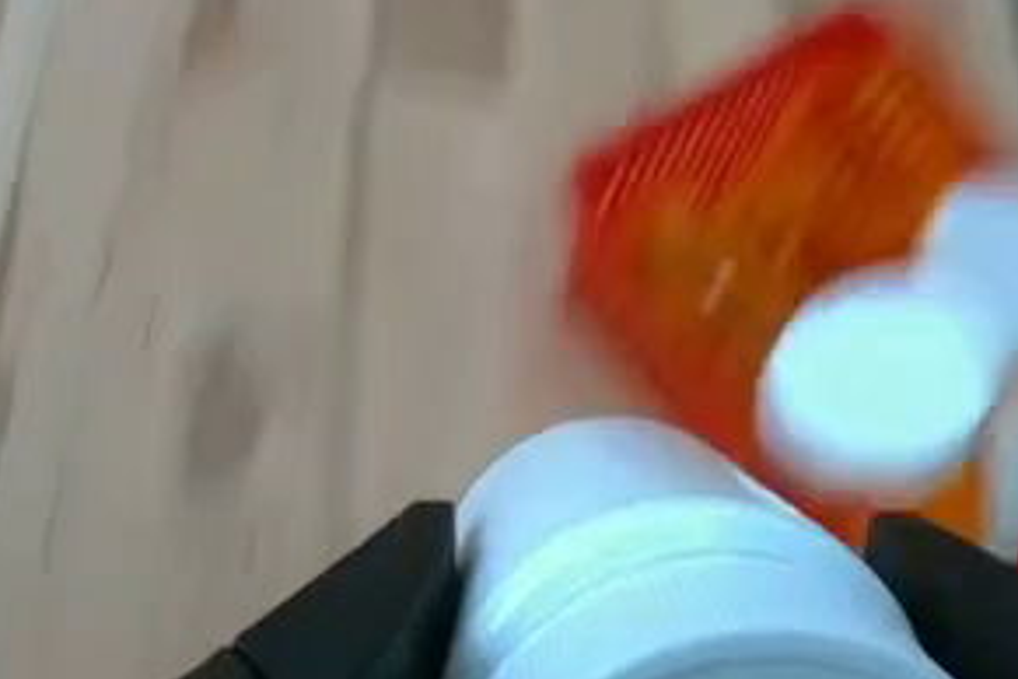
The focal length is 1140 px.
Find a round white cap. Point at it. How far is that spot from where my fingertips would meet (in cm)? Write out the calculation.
Where the fingertips would meet: pixel (682, 574), depth ≈ 11.0 cm
Round white cap: pixel (893, 351), depth ≈ 22.2 cm
Ahead = object depth − fingertip depth = 22.2 − 11.0 = 11.2 cm
Right of the fingertips ≈ 5.2 cm
Down from the fingertips ≈ -2.4 cm
Straight-line distance = √(ahead² + right² + down²) = √(11.2² + 5.2² + (-2.4)²) = 12.6 cm
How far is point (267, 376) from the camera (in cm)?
27.5
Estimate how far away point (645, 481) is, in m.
0.10
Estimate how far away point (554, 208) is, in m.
0.31
